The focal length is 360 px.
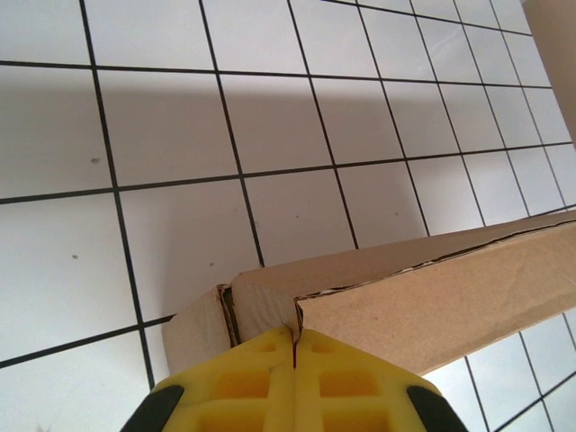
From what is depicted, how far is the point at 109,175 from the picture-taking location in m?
0.260

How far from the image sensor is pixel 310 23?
1.263ft

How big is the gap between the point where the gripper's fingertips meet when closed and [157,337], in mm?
187

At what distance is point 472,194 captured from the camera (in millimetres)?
437

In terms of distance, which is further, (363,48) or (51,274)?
(363,48)

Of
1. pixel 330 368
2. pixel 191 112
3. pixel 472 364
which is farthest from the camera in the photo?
pixel 472 364

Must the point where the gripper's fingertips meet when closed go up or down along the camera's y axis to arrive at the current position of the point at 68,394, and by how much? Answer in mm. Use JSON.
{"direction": "down", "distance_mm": 76}

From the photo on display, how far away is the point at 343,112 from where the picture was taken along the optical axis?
0.376 meters

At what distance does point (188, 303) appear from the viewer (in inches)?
10.36

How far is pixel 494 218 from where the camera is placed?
0.446 m

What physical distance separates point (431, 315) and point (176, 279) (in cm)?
18.6

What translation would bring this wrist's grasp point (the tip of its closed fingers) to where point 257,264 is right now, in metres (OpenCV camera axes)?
(-0.025, 0.004, 0.200)

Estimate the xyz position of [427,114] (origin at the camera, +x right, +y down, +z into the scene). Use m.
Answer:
(0.175, -0.127, 0.437)

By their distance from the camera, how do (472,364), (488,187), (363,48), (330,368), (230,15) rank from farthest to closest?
(488,187) → (363,48) → (472,364) → (230,15) → (330,368)

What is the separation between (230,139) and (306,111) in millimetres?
90

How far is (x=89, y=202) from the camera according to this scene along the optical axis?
250 mm

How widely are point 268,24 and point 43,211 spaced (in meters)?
0.270

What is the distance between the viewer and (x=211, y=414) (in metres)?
0.059

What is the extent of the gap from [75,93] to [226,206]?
14.0 centimetres

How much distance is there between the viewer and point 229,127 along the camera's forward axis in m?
0.313

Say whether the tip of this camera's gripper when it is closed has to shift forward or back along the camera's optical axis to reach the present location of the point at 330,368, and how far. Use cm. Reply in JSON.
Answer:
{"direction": "back", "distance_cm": 2.2}

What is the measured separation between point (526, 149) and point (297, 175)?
0.394m

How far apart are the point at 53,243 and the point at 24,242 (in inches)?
0.63

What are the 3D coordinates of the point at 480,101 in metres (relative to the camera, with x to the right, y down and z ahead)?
(0.271, -0.163, 0.494)

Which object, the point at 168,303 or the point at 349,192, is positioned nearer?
the point at 168,303

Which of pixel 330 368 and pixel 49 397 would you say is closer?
pixel 330 368

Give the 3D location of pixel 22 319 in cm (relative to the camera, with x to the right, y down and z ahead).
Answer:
(-16.4, 6.3, 21.8)
